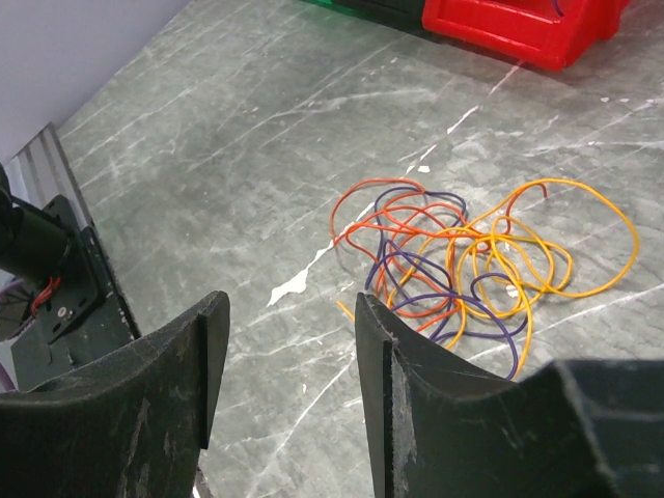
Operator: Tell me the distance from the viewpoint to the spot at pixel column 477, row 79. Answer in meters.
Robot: 0.351 meters
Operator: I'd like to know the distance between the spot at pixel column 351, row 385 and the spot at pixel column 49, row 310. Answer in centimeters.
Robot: 32.9 centimeters
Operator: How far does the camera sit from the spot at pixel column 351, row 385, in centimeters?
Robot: 28.0 centimeters
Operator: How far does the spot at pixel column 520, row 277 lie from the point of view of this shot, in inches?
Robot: 10.6 inches
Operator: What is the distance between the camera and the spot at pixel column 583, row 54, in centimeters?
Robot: 32.3 centimeters
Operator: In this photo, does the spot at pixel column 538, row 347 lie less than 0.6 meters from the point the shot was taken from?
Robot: yes
